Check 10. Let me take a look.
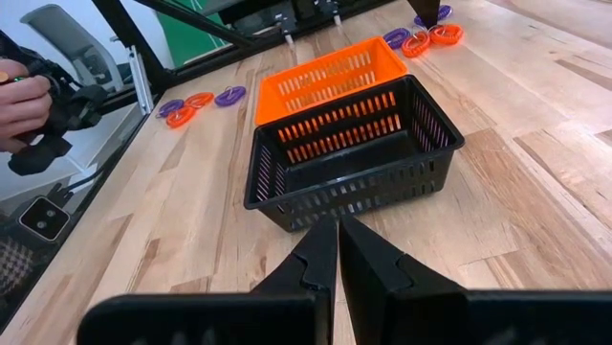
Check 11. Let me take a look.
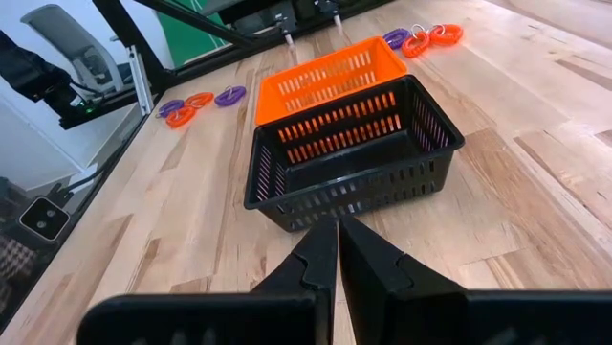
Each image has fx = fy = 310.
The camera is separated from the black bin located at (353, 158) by 0.301 m.
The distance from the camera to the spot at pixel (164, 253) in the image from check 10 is 0.292 m.
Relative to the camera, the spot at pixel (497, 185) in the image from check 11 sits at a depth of 0.224 m.
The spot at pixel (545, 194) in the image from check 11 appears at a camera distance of 0.206 m.
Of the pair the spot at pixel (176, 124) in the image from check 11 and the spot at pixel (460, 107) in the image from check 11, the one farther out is the spot at pixel (176, 124) in the image from check 11.
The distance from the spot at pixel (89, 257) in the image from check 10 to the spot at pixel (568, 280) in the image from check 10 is 0.407 m.
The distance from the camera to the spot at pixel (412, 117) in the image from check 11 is 0.282 m.
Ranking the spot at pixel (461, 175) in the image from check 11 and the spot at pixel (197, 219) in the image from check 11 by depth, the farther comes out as the spot at pixel (197, 219) in the image from check 11.
